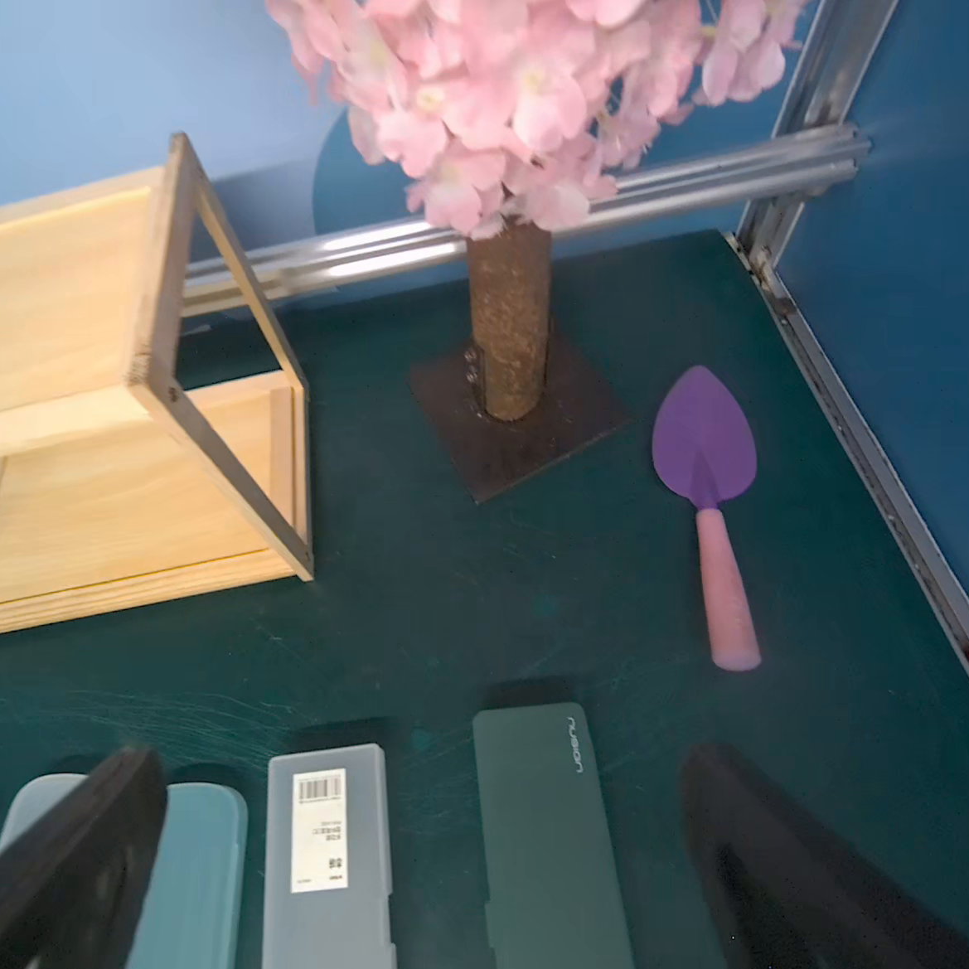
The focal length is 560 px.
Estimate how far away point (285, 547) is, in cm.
38.2
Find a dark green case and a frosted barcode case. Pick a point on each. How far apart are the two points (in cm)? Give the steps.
Dark green case: pixel (556, 917), depth ≈ 29.9 cm
Frosted barcode case: pixel (330, 885), depth ≈ 32.0 cm
Gap across the image ≈ 12.5 cm
Depth gap = 32.0 - 29.9 = 2.1 cm
Total distance = √(gap across the image² + depth gap²) = √(12.5² + 2.1²) = 12.7 cm
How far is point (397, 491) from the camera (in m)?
0.46
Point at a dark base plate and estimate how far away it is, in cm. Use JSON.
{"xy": [496, 450], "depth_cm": 46.3}
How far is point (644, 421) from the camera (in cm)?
45.7
